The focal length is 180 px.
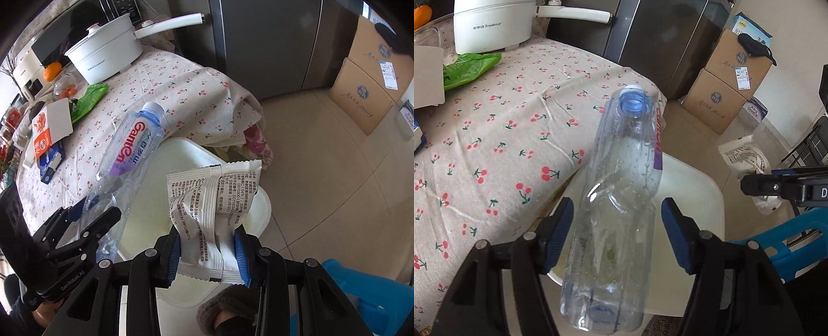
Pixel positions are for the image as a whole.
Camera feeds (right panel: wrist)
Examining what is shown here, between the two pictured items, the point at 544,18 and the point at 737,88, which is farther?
the point at 737,88

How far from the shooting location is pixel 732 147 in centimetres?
14.4

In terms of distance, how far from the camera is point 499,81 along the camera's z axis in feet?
0.632

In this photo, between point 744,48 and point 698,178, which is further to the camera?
point 744,48

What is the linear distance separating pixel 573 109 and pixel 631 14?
37.2cm

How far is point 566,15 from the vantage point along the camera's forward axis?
0.958ft

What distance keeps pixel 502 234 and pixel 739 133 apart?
1471 millimetres

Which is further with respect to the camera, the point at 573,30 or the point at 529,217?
the point at 573,30

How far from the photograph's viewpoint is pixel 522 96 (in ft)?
0.598

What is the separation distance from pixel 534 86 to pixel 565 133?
0.109 metres

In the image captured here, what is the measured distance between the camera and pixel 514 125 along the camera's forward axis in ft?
0.506

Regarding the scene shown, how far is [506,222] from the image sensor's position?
4.13 inches

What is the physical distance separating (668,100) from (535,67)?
90.1cm

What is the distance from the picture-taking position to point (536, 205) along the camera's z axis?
0.131m

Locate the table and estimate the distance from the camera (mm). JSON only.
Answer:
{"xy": [505, 137], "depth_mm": 141}

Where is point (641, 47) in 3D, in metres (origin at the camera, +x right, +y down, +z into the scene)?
(0.066, -0.369, 0.442)

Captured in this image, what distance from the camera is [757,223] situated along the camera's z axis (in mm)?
615

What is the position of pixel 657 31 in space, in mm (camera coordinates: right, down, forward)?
(120, -432, 423)
